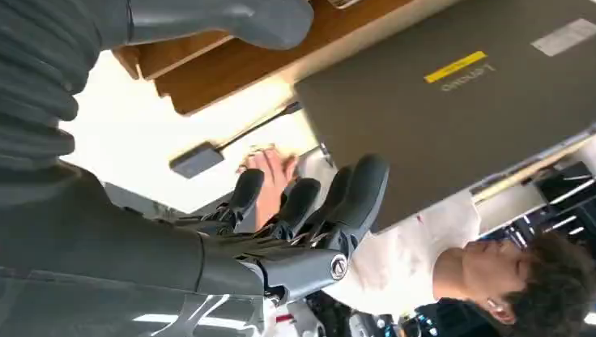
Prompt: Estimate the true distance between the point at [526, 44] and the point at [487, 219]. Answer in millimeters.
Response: 2738mm

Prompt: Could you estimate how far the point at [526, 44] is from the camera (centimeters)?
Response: 39.3cm

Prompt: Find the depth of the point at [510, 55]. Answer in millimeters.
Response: 392mm

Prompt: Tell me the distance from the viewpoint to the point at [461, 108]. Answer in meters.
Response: 0.373m

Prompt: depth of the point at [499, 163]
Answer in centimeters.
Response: 32.5cm

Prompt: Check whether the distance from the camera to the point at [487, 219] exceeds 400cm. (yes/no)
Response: no

